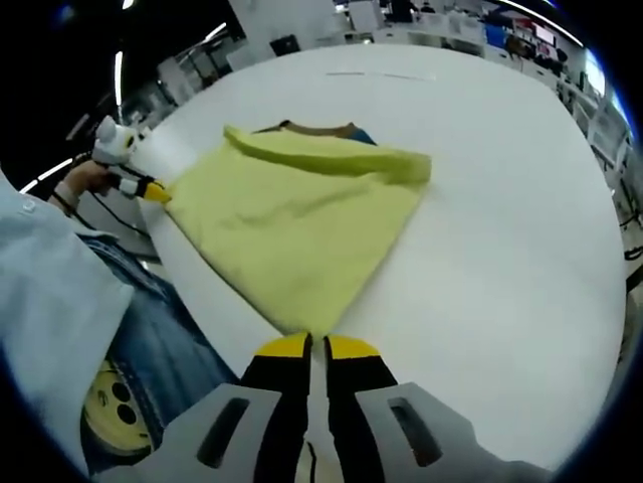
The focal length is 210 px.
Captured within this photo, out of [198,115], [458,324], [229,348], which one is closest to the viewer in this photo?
[458,324]

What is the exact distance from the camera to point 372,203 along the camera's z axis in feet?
0.60

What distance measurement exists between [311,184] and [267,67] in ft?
3.66

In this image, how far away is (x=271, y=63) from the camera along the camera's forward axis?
3.011ft

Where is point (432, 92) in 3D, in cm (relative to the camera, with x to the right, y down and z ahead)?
(21.3, -27.9, 28.1)

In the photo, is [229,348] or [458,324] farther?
[229,348]

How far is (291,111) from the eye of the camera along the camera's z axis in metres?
0.35

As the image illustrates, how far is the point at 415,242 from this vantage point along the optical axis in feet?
0.51

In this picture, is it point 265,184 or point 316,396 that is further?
point 265,184

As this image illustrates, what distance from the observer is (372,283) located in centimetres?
14.7

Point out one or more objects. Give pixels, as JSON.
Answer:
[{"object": "wide white tabletop", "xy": [502, 220]}]

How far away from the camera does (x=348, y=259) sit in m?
0.16

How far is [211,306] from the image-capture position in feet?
0.58

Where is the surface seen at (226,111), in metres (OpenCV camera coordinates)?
(-0.281, -0.402, 0.523)

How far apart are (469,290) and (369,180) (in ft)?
0.44

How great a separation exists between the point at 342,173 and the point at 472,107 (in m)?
0.28

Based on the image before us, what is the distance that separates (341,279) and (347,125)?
0.716ft

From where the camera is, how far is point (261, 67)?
3.031 feet
